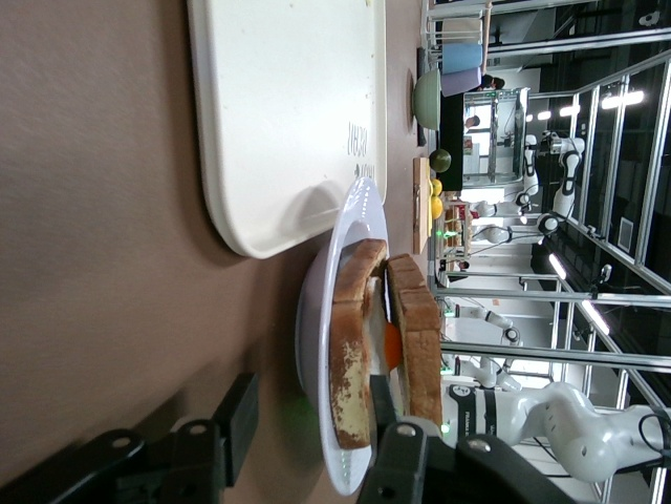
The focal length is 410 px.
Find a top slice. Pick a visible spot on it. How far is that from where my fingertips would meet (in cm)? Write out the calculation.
Where the fingertips would meet: at (313, 410), depth ≈ 16.4 cm
Top slice: at (419, 348), depth ≈ 20.9 cm
Forward = object depth − fingertip depth = 20.9 − 16.4 = 4.5 cm
Right of the fingertips ≈ 5.2 cm
Down from the fingertips ≈ -1.5 cm
Straight-line distance = √(forward² + right² + down²) = √(4.5² + 5.2² + (-1.5)²) = 7.0 cm
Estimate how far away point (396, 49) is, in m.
0.67
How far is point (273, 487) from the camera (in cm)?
22.6
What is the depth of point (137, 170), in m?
0.13
